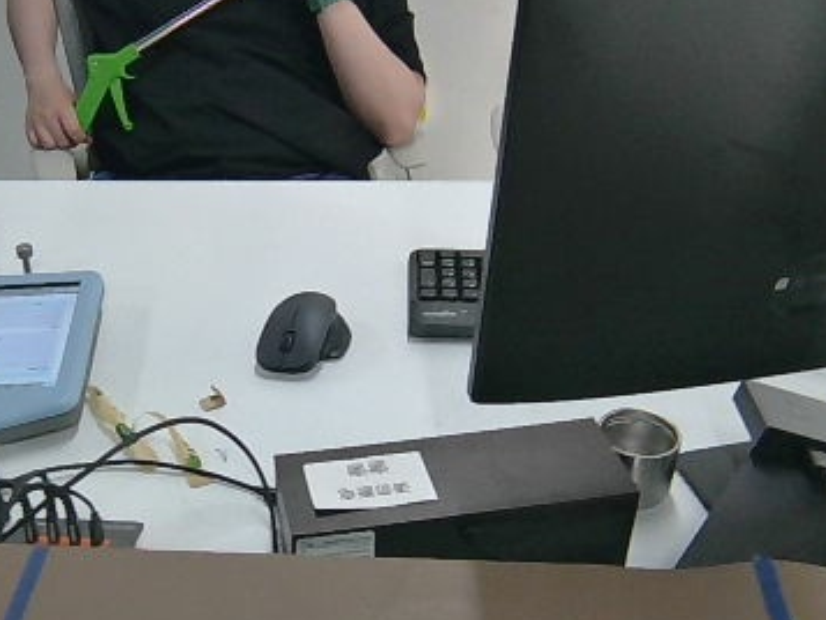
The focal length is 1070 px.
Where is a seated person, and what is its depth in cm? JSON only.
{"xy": [241, 12], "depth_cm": 154.7}
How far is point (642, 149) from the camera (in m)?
0.545
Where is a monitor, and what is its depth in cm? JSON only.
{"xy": [750, 91], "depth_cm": 53.3}
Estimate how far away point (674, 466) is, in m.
0.749
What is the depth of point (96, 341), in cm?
95.2
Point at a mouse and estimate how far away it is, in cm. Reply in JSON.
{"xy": [306, 329], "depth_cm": 91.2}
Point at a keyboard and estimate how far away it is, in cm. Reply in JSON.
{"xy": [450, 290], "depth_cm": 97.5}
